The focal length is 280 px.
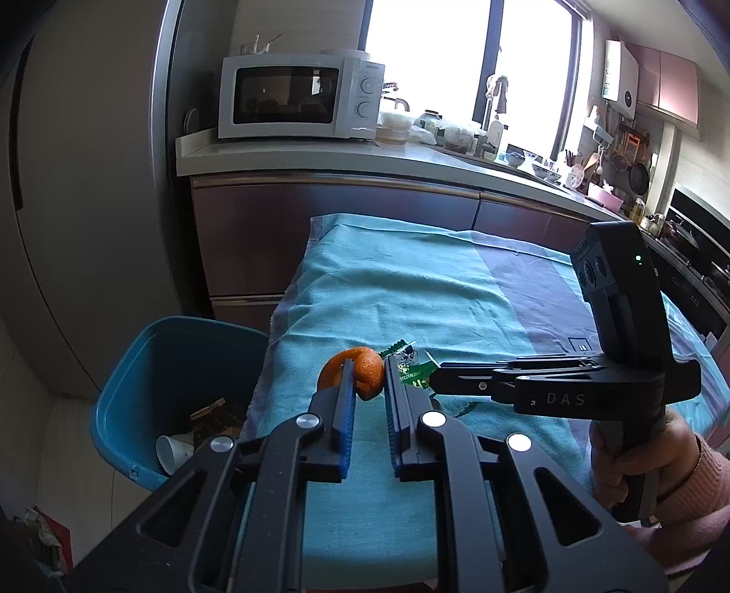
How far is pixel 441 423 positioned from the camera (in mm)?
76

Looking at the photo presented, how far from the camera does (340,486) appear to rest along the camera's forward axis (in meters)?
0.132

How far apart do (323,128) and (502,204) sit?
537 mm

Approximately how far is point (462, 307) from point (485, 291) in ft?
0.159

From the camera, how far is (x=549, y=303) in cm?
32.9

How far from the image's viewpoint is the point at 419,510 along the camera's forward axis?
12.5 cm

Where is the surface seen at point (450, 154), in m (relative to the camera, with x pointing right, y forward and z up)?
(0.342, 1.031, 0.584)

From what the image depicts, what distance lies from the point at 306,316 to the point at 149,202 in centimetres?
43.7

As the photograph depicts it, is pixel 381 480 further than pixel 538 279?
No

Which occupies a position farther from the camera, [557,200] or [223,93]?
[557,200]

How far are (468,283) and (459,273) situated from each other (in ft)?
0.092

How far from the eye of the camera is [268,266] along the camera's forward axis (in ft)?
2.144

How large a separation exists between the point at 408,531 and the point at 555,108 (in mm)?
2060

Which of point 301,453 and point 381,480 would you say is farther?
point 381,480

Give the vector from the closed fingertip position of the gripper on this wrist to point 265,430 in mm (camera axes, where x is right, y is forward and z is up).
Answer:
(-64, 23, -50)

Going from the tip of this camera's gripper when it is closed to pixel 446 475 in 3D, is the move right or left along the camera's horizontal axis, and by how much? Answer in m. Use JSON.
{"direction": "right", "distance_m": 0.020}

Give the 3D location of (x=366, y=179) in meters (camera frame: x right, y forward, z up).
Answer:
(-0.004, 0.582, 0.253)

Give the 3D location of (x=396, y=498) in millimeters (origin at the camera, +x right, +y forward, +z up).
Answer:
(16, 131, -117)

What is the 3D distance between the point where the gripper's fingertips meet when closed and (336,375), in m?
0.020

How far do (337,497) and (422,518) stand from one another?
0.050m

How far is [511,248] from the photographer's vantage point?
440 millimetres

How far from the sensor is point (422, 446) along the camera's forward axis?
7.2cm

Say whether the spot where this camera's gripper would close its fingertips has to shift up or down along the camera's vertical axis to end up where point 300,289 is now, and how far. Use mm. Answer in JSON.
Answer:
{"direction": "up", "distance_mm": 41}

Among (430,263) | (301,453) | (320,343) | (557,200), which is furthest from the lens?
(557,200)

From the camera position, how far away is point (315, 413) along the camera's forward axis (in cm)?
8.7

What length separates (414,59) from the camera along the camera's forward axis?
3.045ft

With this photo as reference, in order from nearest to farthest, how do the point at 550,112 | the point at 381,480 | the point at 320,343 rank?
the point at 381,480 → the point at 320,343 → the point at 550,112
